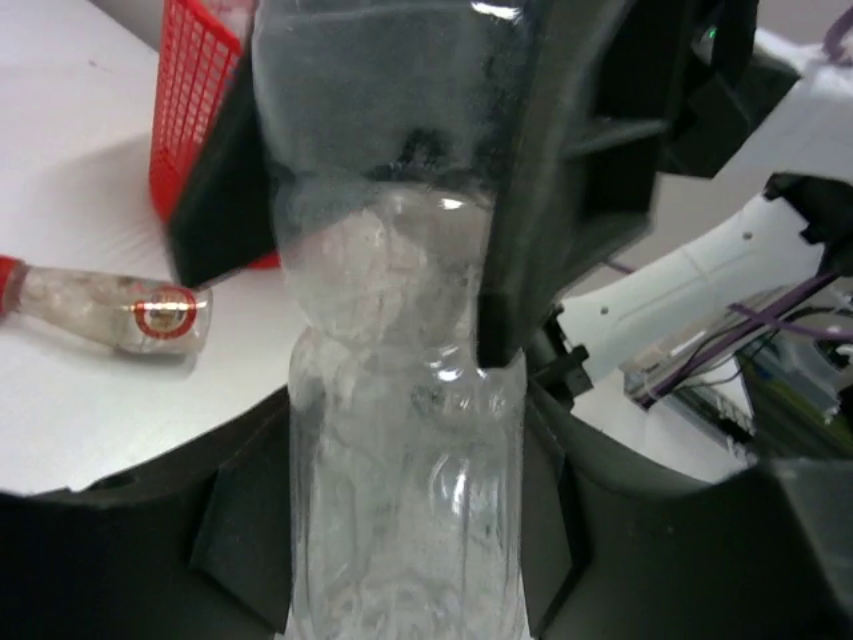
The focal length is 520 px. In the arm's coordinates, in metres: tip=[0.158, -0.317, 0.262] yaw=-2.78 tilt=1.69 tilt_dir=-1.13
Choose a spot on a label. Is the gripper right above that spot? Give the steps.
Label: pixel (167, 314)
Where the gripper would land: below the picture
Gap right in the picture ≈ -0.091 m
Gap up in the picture ≈ 0.187 m
Picture right, in the arm's axes = (cos(yaw), sin(yaw)) = (cos(-2.78), sin(-2.78)) = (-0.935, -0.354)
Picture up, in the arm's axes = (-sin(yaw), cos(yaw)) = (0.354, -0.935)
Move = gap right × picture right + gap up × picture up = -0.091 × (-0.935, -0.354) + 0.187 × (0.354, -0.935) = (0.151, -0.143) m
Goal = tip + move = (0.158, -0.317) + (0.151, -0.143) = (0.309, -0.460) m
Length of the move = √(0.151² + (-0.143)²) = 0.208 m
Lined up (within 0.02 m)? 0.208 ≥ 0.02, so no
